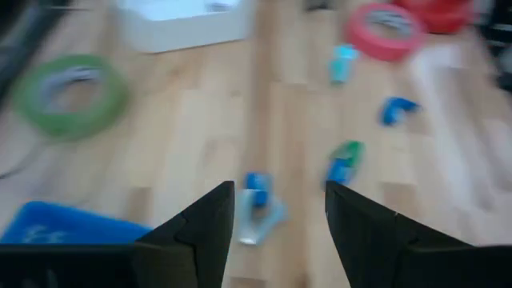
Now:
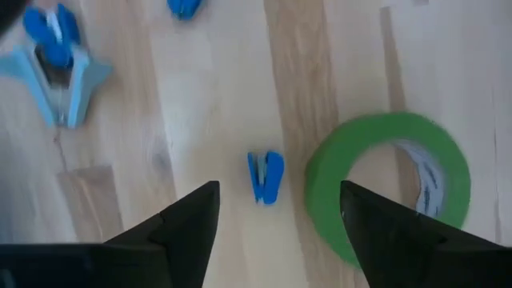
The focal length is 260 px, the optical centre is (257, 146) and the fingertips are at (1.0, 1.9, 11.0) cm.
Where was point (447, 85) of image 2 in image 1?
out of view
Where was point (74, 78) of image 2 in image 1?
[270, 216]
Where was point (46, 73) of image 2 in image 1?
[252, 210]
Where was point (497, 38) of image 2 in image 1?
out of view
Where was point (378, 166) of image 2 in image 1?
out of view
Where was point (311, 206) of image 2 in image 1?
out of view
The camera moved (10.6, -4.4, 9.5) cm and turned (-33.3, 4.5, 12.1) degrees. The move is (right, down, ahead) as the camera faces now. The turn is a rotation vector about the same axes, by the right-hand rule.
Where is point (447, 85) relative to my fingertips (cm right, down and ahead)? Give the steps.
In image 1: out of view, so can't triangulate
Depth by eye ≈ 21.2 cm
Right of the camera ≈ 15.7 cm
Down from the camera ≈ -5.1 cm
From the fingertips = (right, down, depth) - fingertips = (15.7, -5.1, 21.2) - (1.0, 1.9, 11.0) = (14.7, -7.0, 10.2) cm
Between the fingers? no
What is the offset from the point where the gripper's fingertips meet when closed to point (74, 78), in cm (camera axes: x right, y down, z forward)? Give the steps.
In image 1: (270, 216)
Lens distortion: small
Without the rotation = (270, 216) rotated by (33.3, -4.5, -12.1) degrees = (247, 59)
Shift in x = 247 - 74 = 173 px
Pixels from centre = 247 - 257 = -10 px
Depth = (focal length · move right - pixels from centre · move ahead) / shift = (260 · 10.6 - (-10) · 9.5) / 173 = (2756 - (-95)) / 173 = 2851 / 173 = 16.5 cm
Right of the camera ≈ -11.8 cm
Down from the camera ≈ -4.4 cm
From the fingertips = (right, down, depth) - fingertips = (-11.8, -4.4, 16.5) - (1.0, 1.9, 11.0) = (-12.8, -6.3, 5.5) cm
Between the fingers? no
